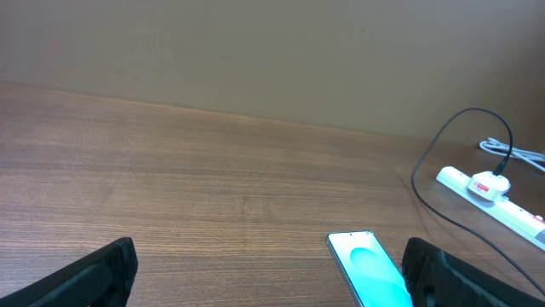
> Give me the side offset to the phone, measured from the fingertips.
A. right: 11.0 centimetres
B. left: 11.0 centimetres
A. right: 11.0 centimetres
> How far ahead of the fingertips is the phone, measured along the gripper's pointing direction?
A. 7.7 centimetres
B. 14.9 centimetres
B. 14.9 centimetres
